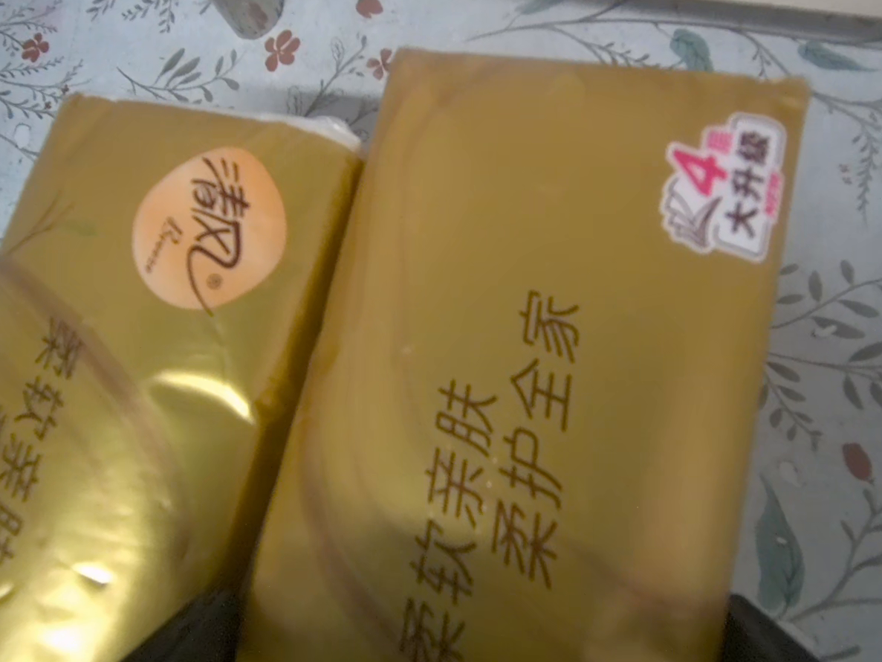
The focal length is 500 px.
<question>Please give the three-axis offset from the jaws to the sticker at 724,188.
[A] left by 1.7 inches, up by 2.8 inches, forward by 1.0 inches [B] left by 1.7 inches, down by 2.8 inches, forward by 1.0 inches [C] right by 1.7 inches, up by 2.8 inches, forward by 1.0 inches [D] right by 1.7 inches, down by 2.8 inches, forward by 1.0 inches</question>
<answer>C</answer>
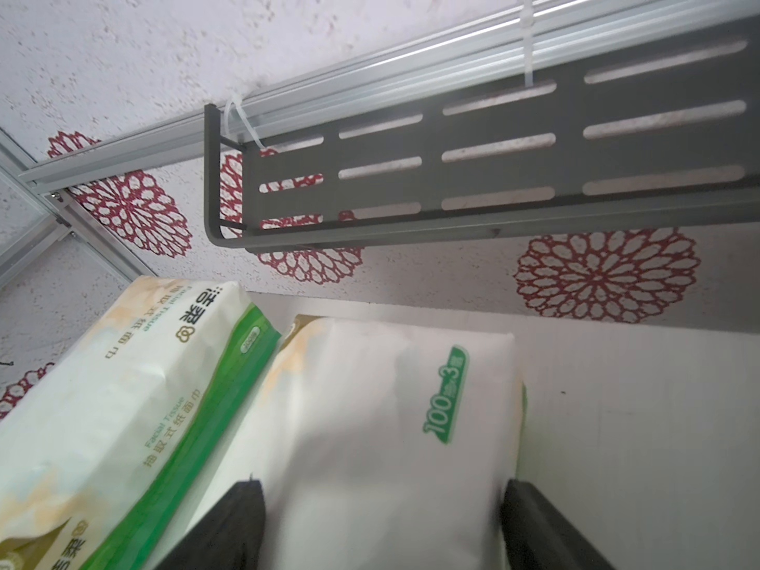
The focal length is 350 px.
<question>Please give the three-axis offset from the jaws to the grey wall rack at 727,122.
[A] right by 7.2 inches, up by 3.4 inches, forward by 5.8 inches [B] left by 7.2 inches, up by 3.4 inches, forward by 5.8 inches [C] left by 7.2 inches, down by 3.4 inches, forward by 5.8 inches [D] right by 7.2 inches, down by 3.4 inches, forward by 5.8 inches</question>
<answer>A</answer>
